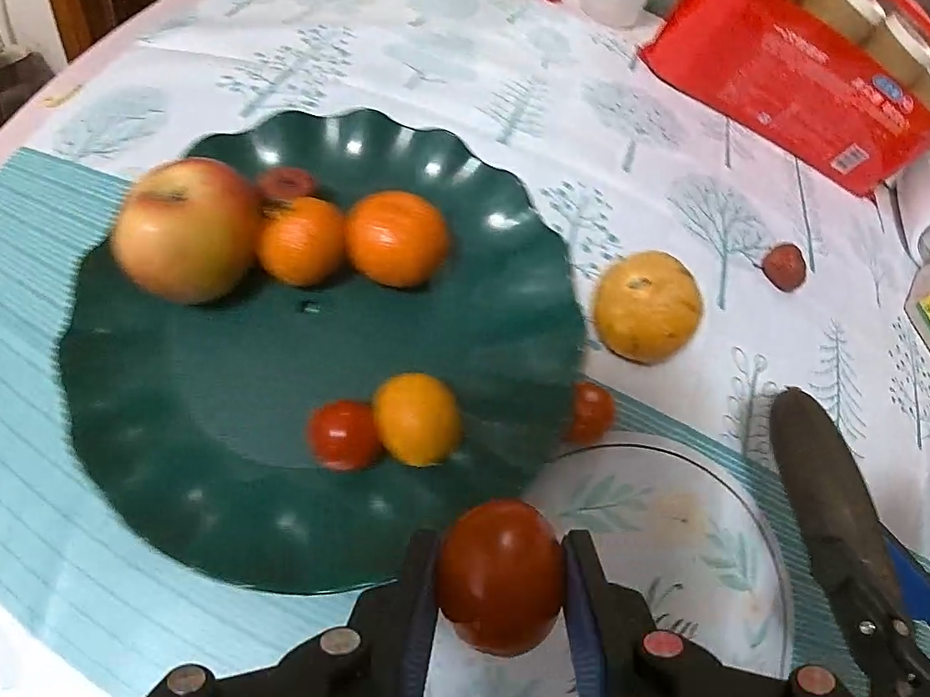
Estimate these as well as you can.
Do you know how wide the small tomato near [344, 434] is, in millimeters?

27 millimetres

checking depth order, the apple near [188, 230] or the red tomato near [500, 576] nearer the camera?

the red tomato

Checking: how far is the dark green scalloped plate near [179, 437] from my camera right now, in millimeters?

186 millimetres

